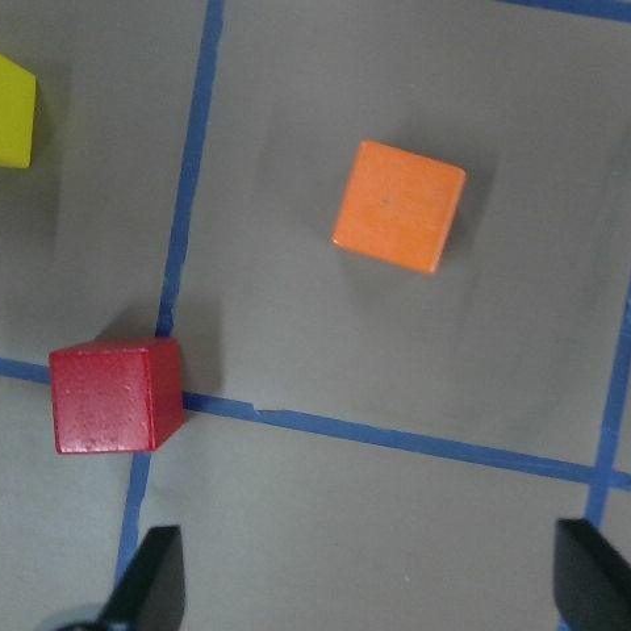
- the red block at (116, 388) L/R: Left.
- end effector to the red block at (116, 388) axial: 124 millimetres.
